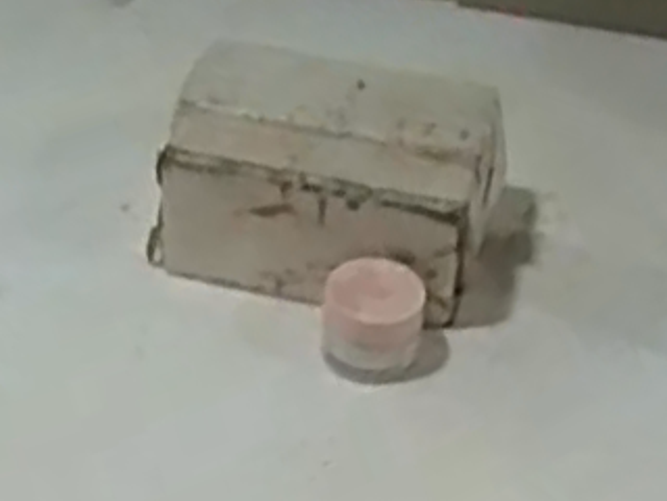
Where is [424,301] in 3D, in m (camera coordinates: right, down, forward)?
(0.057, 0.032, 0.757)

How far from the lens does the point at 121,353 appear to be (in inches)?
29.64

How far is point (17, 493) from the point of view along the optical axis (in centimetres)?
68.5

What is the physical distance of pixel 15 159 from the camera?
90.7 centimetres

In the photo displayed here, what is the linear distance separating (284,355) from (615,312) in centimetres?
24.2

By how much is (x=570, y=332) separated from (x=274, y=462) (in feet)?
0.782

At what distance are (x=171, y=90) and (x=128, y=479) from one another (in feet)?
1.044

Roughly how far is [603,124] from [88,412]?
2.258ft

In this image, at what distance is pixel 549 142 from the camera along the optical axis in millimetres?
1221

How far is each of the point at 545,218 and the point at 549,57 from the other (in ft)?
1.139

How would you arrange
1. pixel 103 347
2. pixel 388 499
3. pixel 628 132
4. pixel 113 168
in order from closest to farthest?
pixel 388 499 → pixel 103 347 → pixel 113 168 → pixel 628 132

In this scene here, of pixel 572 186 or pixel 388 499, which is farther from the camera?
pixel 572 186

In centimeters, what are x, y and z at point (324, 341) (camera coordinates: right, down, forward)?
(-0.6, 5.7, 76.0)

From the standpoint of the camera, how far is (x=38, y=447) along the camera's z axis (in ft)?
2.296

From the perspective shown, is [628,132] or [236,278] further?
[628,132]

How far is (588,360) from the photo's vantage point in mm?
797

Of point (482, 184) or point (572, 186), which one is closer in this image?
point (482, 184)

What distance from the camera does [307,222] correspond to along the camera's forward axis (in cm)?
77.5

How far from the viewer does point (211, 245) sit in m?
0.807

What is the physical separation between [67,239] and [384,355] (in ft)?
0.856

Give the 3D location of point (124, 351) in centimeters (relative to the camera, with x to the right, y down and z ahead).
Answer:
(-13.1, 6.3, 75.6)

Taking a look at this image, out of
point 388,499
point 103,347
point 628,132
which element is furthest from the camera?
point 628,132

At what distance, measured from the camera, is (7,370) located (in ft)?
2.446
